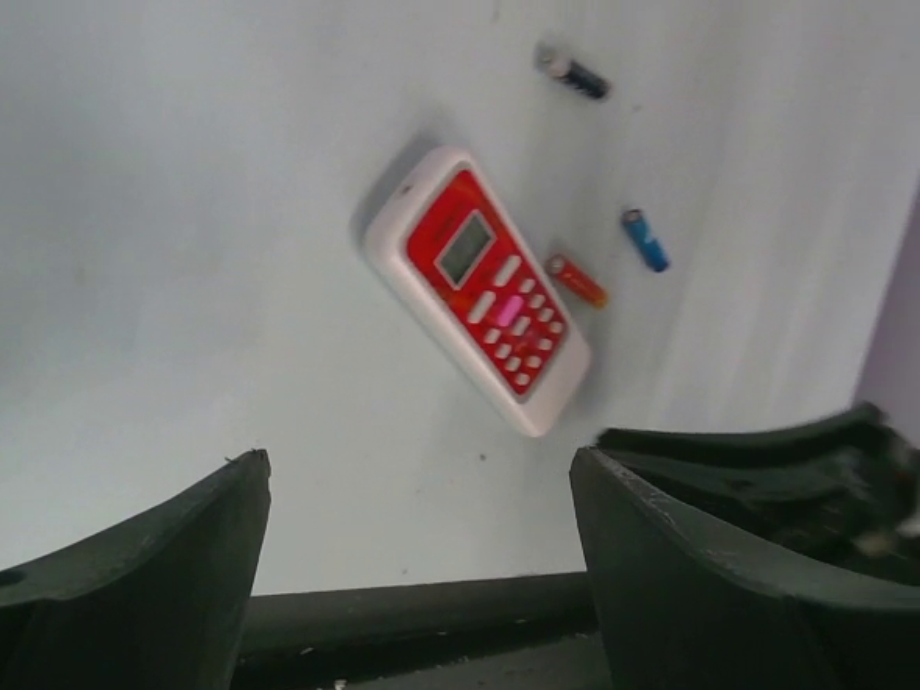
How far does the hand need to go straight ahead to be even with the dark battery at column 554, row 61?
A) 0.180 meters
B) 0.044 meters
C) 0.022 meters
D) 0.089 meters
A) 0.180 meters
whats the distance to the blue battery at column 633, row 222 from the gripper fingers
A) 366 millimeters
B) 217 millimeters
B) 217 millimeters
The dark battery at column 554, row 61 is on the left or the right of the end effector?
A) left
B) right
B) right
